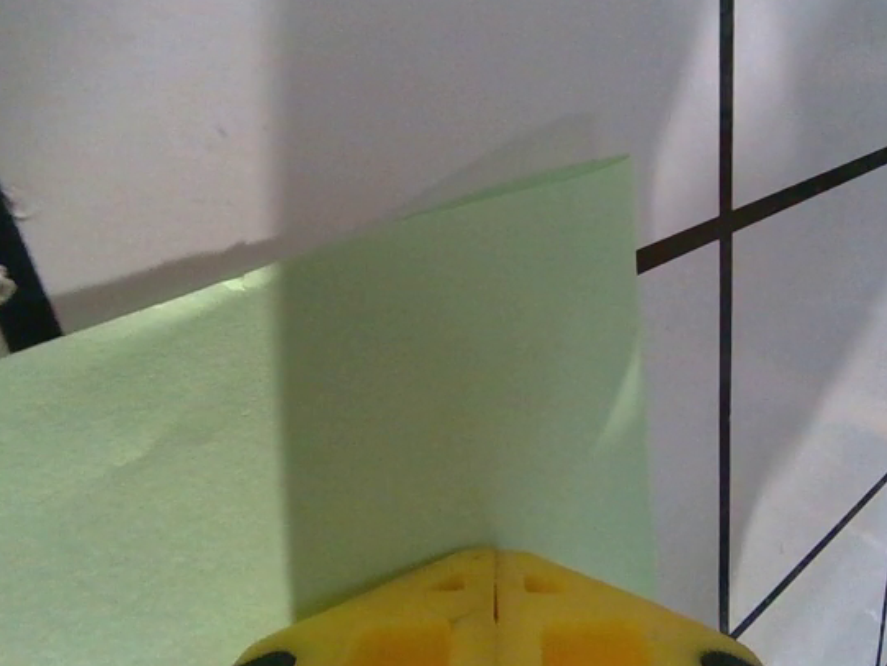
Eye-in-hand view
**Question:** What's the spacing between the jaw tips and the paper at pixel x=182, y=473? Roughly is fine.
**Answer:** Approx. 2 inches

